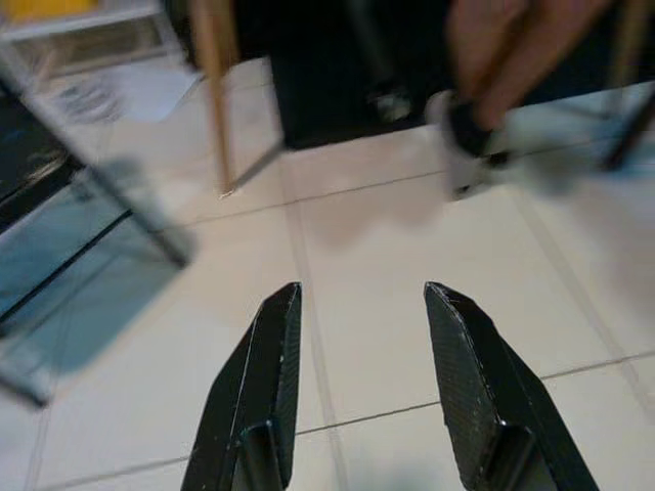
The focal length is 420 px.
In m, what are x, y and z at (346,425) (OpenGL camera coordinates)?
(0.034, -0.330, -0.741)

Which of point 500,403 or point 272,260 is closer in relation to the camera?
point 500,403

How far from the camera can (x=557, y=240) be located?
0.901 m

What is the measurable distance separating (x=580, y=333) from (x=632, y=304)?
0.129 meters

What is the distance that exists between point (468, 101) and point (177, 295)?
0.735m

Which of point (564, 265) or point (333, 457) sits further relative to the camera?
point (564, 265)

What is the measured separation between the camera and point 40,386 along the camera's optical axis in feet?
2.802

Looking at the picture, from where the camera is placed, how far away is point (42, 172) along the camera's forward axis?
0.659 meters

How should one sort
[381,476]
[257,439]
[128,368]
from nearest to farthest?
[257,439] < [381,476] < [128,368]

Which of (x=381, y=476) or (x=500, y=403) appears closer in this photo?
(x=500, y=403)

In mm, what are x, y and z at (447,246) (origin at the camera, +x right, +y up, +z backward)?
(265, -14, -918)

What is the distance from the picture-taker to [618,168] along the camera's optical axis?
992mm

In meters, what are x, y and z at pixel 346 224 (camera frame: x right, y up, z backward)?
(0.045, 0.035, -0.981)

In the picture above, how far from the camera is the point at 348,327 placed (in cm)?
83.8

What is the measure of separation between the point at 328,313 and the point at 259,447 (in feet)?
2.627

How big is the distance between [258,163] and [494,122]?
23.83 inches

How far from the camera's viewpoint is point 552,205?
95.6cm

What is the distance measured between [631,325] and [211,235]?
35.55 inches

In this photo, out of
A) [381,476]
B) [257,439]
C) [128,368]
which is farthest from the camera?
[128,368]

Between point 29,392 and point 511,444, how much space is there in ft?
3.313

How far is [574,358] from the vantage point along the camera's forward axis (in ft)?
2.518

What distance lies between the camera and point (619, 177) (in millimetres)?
981

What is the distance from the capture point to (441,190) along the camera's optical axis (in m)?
1.012
